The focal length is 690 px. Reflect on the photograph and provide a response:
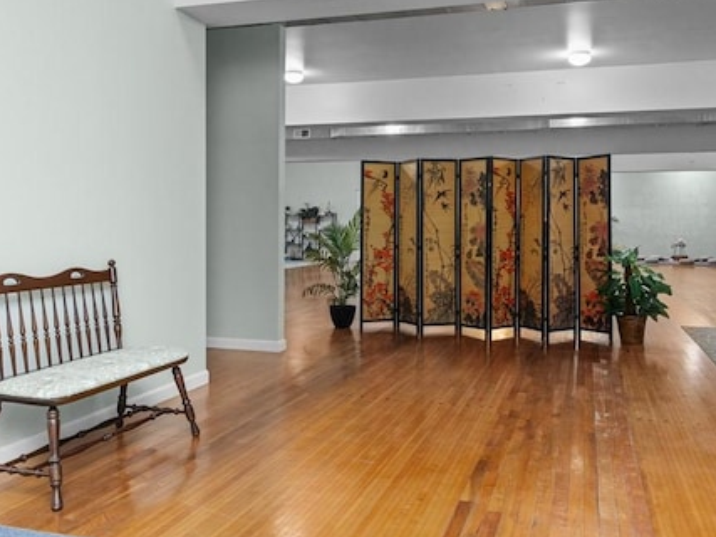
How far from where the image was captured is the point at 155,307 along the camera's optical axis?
433 cm

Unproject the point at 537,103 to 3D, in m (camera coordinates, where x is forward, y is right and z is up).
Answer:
(8.31, 2.19, 2.01)

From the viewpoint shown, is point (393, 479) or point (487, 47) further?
point (487, 47)

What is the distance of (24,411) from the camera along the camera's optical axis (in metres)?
3.36

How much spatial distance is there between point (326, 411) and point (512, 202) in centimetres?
361

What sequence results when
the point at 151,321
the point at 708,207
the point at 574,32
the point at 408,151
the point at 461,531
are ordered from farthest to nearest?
the point at 708,207
the point at 408,151
the point at 574,32
the point at 151,321
the point at 461,531

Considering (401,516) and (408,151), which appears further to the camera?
(408,151)

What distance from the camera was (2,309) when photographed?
127 inches

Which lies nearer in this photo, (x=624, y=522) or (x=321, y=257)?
(x=624, y=522)

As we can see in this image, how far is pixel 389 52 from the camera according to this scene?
761 cm

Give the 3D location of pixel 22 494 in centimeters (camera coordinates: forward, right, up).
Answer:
(291, -139, -93)

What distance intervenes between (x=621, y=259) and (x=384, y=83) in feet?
13.7

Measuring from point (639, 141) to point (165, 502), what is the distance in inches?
379

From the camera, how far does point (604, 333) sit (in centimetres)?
663

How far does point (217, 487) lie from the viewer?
296cm

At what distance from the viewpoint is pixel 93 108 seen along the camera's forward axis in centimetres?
373

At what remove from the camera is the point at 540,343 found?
6.50 m

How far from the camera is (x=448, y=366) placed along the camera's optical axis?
5.51 meters

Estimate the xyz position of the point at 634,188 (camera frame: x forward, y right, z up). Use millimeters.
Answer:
(18647, 7557, 2177)

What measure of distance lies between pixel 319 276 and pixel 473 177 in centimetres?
830

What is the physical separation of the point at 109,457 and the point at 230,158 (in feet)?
10.9

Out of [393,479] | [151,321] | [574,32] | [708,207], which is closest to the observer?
[393,479]

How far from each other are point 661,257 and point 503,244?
13.3 m
